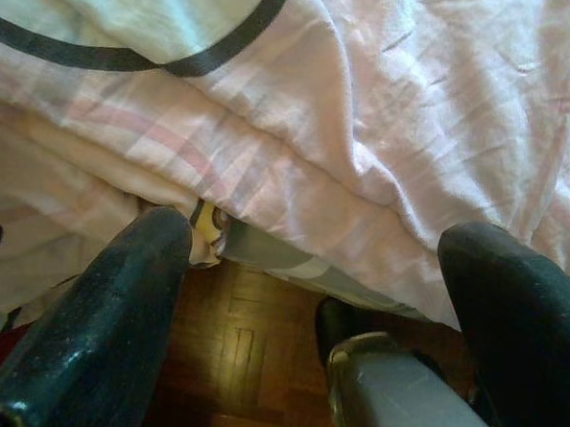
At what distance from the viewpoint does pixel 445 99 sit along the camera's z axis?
0.21m

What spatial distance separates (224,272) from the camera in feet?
2.15

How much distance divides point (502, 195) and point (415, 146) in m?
0.05

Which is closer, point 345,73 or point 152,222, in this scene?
point 152,222

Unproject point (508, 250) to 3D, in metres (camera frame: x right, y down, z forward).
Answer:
(0.045, 0.008, 0.076)

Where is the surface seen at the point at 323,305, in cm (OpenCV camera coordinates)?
(6.3, 15.3, 63.4)

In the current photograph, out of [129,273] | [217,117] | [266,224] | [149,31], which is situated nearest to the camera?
[129,273]

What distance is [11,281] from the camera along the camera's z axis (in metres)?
0.25

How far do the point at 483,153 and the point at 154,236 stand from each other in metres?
0.19

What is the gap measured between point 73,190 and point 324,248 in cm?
14.2

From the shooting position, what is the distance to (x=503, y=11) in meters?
0.21

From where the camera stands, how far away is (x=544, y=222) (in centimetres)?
21.0

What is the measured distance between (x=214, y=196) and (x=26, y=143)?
90 mm

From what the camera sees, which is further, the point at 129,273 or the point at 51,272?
the point at 51,272

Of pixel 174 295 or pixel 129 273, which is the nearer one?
pixel 129 273

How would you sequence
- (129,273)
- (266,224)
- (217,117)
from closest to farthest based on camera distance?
(129,273) < (217,117) < (266,224)

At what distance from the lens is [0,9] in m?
0.15

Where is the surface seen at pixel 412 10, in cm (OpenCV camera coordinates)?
(7.0, -11.3, 21.2)

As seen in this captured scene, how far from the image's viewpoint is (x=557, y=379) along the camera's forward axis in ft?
0.20

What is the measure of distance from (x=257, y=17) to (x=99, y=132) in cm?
9.2

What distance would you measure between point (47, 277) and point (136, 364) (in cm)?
22.6

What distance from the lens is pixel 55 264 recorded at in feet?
0.78

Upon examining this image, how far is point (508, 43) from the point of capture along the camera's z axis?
20.6 cm
